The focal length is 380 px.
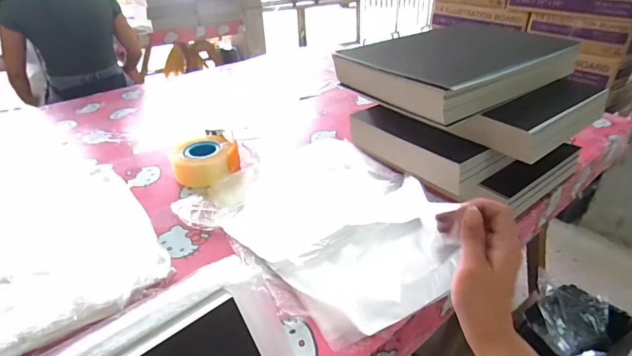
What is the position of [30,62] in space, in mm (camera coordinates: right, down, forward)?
(-1135, -458, 1554)

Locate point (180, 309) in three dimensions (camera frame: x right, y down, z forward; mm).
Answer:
(-117, 114, 333)

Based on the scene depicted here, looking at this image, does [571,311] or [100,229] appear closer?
[100,229]

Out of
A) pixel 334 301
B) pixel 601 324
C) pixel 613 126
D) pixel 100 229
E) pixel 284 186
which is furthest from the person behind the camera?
pixel 601 324

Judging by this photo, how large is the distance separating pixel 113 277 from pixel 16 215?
25.1 centimetres

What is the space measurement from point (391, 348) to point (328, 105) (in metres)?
0.78

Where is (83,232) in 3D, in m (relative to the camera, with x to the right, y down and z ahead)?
(-0.364, 0.086, 0.609)

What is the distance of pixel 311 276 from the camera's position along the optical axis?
535mm

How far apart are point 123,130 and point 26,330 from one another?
26.35 inches

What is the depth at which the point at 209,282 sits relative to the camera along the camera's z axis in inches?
14.12

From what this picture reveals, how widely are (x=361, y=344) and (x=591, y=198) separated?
5.875 feet

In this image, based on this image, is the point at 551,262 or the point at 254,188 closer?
the point at 254,188

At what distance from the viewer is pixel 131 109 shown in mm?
1116

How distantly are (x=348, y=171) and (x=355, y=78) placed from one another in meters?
0.18

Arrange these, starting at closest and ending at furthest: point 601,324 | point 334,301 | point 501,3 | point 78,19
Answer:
point 334,301
point 601,324
point 78,19
point 501,3

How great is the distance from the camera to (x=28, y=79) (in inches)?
62.14

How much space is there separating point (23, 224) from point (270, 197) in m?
0.39

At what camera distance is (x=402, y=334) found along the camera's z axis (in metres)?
0.49

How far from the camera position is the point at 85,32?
1556mm

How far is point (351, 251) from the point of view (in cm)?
58.5

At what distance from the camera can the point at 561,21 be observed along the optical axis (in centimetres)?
153.1

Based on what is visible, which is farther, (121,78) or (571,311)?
(121,78)

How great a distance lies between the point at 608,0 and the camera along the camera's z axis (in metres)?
1.36
